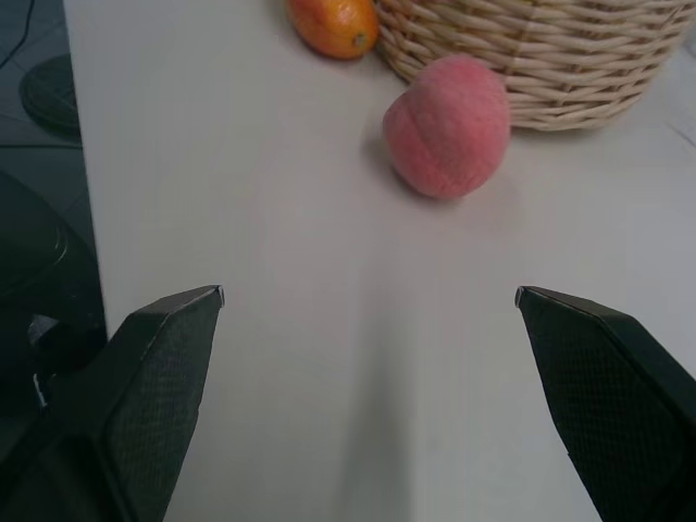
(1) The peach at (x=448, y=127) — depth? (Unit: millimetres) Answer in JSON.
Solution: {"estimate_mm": 192}
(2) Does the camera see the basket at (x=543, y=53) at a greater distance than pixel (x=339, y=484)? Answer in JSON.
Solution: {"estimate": true}
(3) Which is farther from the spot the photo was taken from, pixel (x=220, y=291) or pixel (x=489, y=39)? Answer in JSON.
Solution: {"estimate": "pixel (x=489, y=39)"}
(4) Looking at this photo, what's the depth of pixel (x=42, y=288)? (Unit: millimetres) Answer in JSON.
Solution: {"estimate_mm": 397}
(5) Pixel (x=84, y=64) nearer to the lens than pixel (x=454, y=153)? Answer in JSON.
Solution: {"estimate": false}
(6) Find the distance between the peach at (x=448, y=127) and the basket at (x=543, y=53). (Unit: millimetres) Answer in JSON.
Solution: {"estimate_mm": 81}
